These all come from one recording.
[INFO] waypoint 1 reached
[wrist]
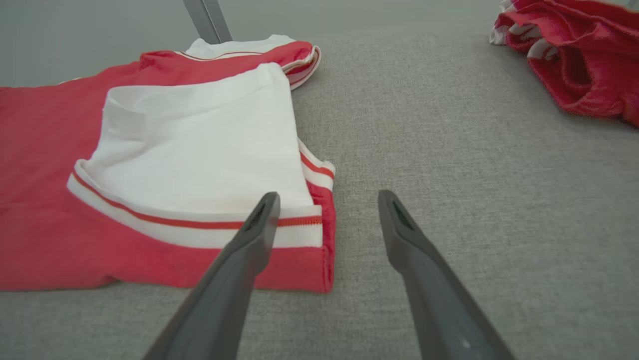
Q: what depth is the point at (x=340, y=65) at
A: The range from the camera to the point at (x=340, y=65) is 23.4 cm.
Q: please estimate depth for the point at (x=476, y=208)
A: The camera's distance to the point at (x=476, y=208) comes out to 12.6 cm.
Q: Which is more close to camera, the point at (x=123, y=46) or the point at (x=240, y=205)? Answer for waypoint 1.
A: Comparing the point at (x=123, y=46) with the point at (x=240, y=205), the nearer to the camera is the point at (x=240, y=205).
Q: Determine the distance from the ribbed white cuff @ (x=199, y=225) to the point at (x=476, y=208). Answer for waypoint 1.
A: The ribbed white cuff @ (x=199, y=225) and the point at (x=476, y=208) sit about 13.9 cm from each other.
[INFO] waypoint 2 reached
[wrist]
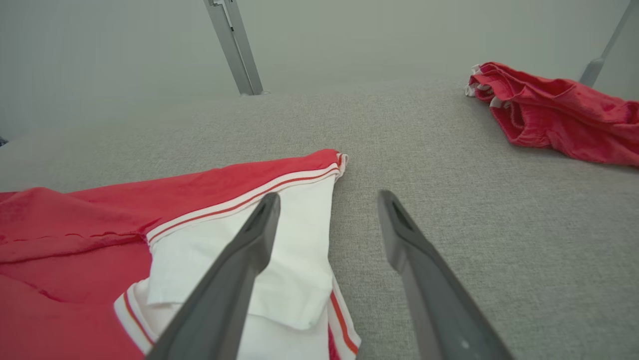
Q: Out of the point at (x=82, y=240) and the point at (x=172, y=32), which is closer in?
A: Comparing the point at (x=82, y=240) with the point at (x=172, y=32), the nearer to the camera is the point at (x=82, y=240).
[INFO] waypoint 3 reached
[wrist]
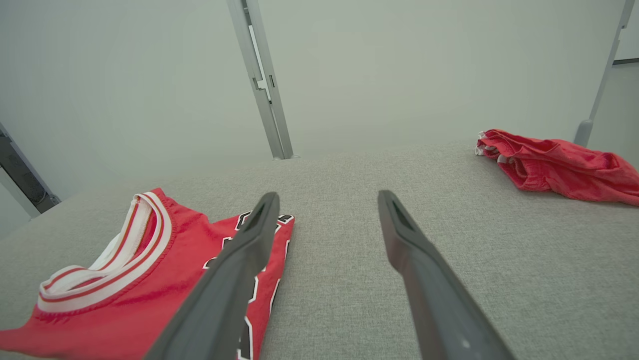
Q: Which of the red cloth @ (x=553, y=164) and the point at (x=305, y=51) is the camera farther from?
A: Checking the red cloth @ (x=553, y=164) against the point at (x=305, y=51), the farther from the camera turns out to be the point at (x=305, y=51).
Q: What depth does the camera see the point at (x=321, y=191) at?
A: Looking through the camera, the point at (x=321, y=191) is about 36.3 cm away.
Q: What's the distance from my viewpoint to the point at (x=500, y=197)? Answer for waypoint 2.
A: The point at (x=500, y=197) lies at roughly 19.6 cm from the camera.
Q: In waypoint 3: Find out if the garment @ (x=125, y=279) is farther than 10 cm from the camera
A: Yes
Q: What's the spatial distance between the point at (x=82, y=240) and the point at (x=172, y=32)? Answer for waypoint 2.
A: A string stretched from the point at (x=82, y=240) to the point at (x=172, y=32) would measure 64.0 cm.
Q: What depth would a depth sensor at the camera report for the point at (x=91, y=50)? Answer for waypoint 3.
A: The estimated depth of the point at (x=91, y=50) from the camera is 71.7 cm.
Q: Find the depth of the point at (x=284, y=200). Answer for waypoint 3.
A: From where the picture was taken, the point at (x=284, y=200) is about 35.5 cm away.
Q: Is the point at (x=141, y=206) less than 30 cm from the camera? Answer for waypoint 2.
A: Yes
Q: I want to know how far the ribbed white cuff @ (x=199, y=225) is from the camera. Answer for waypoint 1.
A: The ribbed white cuff @ (x=199, y=225) appears at a camera distance of 11.7 cm.
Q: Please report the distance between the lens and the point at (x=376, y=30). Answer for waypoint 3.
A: The point at (x=376, y=30) is at a depth of 66.3 cm.
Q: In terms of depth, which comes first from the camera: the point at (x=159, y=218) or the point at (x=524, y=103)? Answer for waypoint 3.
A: The point at (x=159, y=218) and the point at (x=524, y=103) differ in depth, and the closer of them is the point at (x=159, y=218).
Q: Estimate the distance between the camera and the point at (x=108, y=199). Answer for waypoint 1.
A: From where the picture was taken, the point at (x=108, y=199) is about 13.0 cm away.
